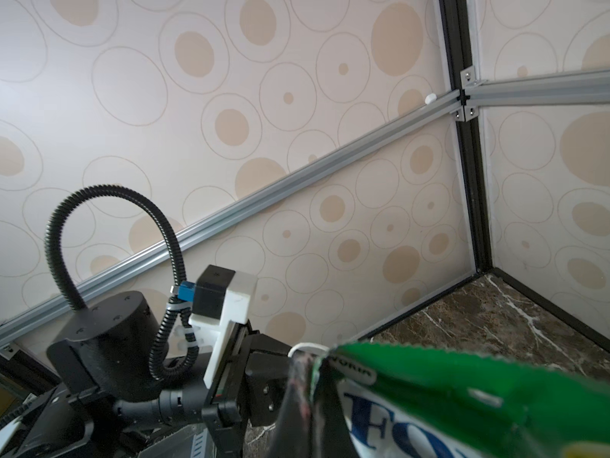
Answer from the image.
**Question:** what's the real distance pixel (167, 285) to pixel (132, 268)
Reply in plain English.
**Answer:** Taking depth into account, pixel (167, 285) and pixel (132, 268) are 2.9 in apart.

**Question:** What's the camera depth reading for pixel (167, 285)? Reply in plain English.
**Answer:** The camera is separated from pixel (167, 285) by 21.3 in.

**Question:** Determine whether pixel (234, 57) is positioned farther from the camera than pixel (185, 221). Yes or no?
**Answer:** no

